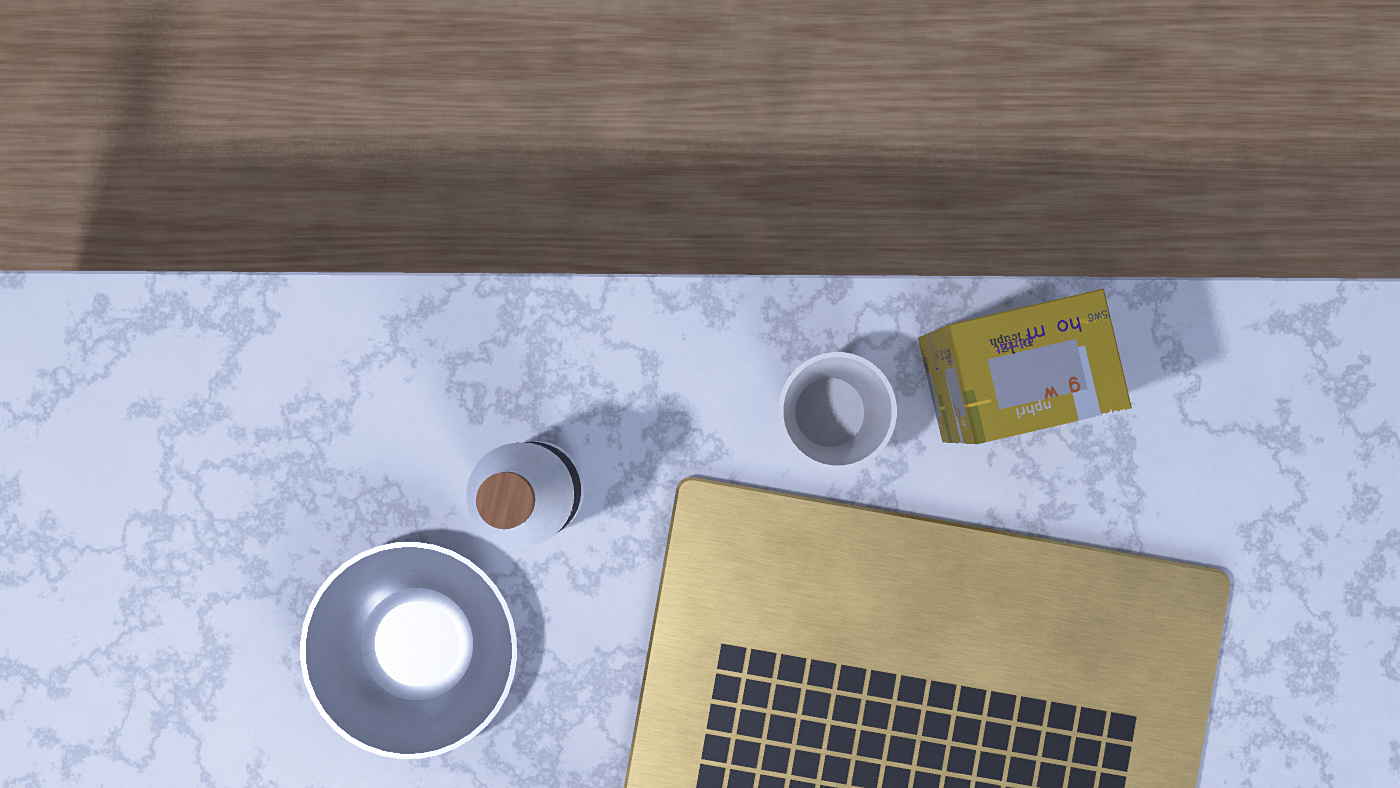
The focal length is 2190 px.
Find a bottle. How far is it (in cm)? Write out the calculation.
Pixel: (524, 493)
Endpoints: (495, 448), (553, 535)
Span in pixels = sqrt((553 - 495)^2 + (535 - 448)^2) = 105 px
Real span ≈ 5.9 cm
Distance from the camera = focal length * real span / span in pixels = 2190 * 5.9 / 105 = 123.1 cm
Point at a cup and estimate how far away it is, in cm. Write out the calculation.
Pixel: (837, 411)
Endpoints: (778, 411), (896, 411)
Span in pixels = 896 - 778 = 118 px
Real span ≈ 7.2 cm
Distance from the camera = focal length * real span / span in pixels = 2190 * 7.2 / 118 = 133.6 cm
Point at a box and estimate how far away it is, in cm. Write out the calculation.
Pixel: (1025, 369)
Endpoints: (1010, 310), (1038, 429)
Span in pixels = sqrt((1038 - 1010)^2 + (429 - 310)^2) = 122 px
Real span ≈ 6.8 cm
Distance from the camera = focal length * real span / span in pixels = 2190 * 6.8 / 122 = 122.1 cm
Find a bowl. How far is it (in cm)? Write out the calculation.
Pixel: (408, 650)
Endpoints: (408, 542), (408, 758)
Span in pixels = 758 - 542 = 216 px
Real span ≈ 13.2 cm
Distance from the camera = focal length * real span / span in pixels = 2190 * 13.2 / 216 = 133.8 cm
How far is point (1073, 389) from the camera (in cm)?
120.8
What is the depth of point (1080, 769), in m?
1.368
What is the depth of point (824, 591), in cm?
137.1
